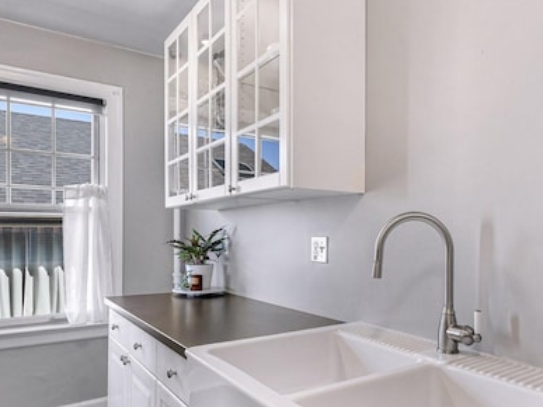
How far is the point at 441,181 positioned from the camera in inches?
49.5

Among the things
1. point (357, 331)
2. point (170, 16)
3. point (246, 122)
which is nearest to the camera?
point (357, 331)

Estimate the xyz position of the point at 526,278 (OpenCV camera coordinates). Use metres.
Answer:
(0.65, 0.19, 1.02)

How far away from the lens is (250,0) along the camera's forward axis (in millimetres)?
1657

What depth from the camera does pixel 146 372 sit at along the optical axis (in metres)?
1.64

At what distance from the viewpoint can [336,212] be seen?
1.68m

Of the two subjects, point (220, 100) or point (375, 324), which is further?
point (220, 100)

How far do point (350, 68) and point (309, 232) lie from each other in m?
0.68

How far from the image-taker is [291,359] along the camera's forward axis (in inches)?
53.2

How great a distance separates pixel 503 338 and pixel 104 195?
97.8 inches

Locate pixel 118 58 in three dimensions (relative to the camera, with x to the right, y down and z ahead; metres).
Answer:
(-0.97, -0.94, 3.01)

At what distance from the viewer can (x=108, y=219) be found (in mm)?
2897

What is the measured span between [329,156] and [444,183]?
0.40 m

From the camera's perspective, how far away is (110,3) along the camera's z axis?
243 centimetres

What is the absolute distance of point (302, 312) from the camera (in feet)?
5.94

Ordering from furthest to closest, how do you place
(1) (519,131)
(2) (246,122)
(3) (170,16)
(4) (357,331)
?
1. (3) (170,16)
2. (2) (246,122)
3. (4) (357,331)
4. (1) (519,131)

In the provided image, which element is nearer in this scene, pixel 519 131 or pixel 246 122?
pixel 519 131

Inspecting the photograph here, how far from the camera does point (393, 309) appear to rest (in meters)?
1.39

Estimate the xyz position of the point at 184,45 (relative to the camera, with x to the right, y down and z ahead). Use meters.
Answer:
(-0.42, -0.79, 2.29)

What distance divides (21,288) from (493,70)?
2740mm

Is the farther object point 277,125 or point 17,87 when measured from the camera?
point 17,87

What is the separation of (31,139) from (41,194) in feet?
1.08

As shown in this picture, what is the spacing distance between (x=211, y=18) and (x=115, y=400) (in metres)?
1.79
